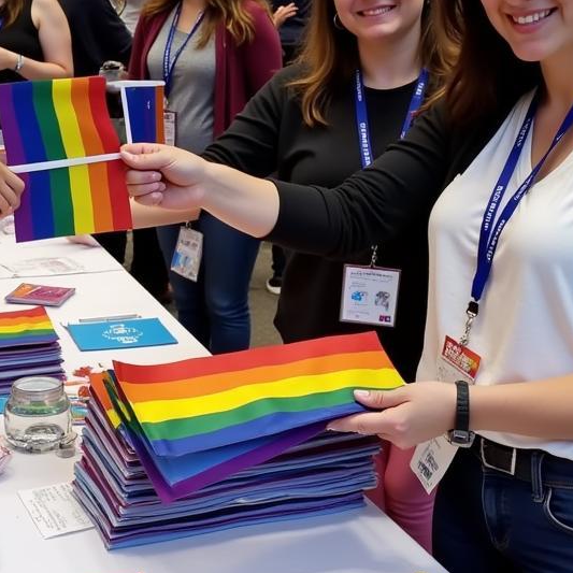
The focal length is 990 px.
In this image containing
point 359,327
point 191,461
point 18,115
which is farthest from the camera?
point 359,327

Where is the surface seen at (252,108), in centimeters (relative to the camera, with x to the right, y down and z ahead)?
(-7, -38, 210)

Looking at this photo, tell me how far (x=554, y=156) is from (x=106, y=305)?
1189mm

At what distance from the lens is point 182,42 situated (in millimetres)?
3333

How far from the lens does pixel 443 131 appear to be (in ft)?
5.16

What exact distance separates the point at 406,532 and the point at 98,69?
9.98 feet

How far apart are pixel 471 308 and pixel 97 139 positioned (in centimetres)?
62

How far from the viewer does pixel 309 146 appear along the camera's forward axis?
1.98 metres

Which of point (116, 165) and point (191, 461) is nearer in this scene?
point (191, 461)

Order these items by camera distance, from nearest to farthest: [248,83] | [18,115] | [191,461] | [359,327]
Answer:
[191,461]
[18,115]
[359,327]
[248,83]

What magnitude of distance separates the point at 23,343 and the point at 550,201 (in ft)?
3.16

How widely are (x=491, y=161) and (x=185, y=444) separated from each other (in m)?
0.58

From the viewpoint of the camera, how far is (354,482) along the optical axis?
4.65 ft

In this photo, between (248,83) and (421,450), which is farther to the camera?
(248,83)

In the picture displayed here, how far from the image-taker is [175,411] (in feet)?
4.12

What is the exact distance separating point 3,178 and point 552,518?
0.89 metres

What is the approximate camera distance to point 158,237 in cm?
356

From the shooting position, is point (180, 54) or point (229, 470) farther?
point (180, 54)

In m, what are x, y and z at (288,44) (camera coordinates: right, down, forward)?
(0.01, -1.35, 5.50)

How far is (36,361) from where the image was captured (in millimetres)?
1776

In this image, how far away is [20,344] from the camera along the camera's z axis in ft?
5.74

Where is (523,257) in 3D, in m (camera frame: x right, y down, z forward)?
(0.29, -0.04, 1.25)

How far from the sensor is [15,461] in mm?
1521
